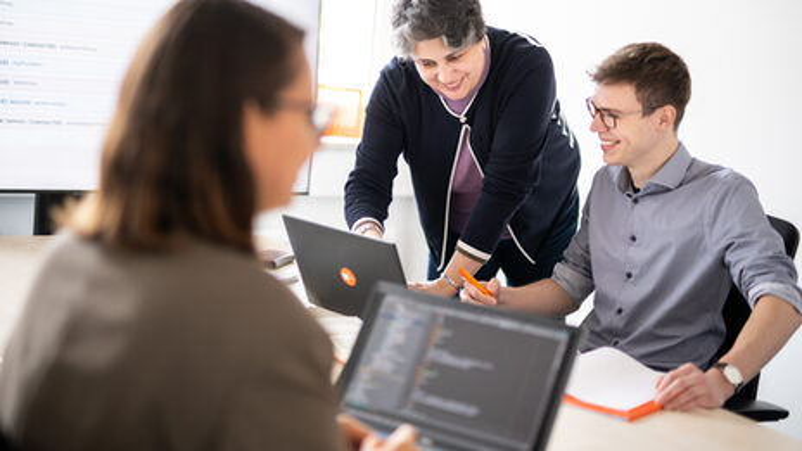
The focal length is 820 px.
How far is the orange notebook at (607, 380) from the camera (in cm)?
146.4
